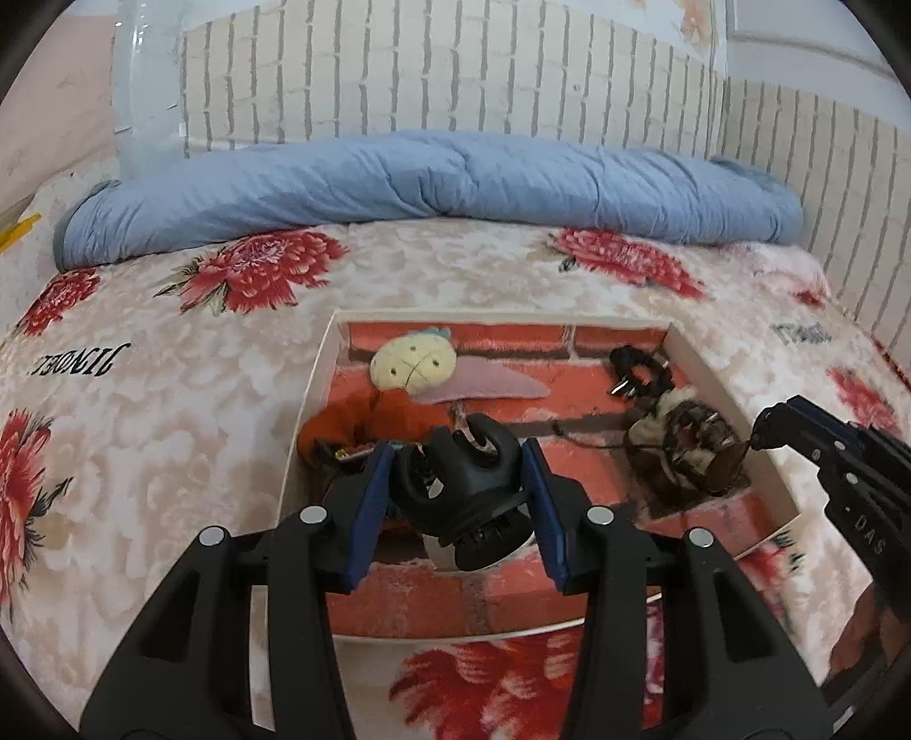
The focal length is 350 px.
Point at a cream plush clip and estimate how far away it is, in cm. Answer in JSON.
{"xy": [413, 359], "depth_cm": 22.4}
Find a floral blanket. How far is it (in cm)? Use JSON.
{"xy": [171, 410], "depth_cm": 21.7}
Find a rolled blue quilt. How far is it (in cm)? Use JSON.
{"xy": [433, 183], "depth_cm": 53.8}
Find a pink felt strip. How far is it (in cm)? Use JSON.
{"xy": [484, 387], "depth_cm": 24.5}
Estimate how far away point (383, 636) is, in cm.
12.8
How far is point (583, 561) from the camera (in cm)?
6.5
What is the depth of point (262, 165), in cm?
50.6
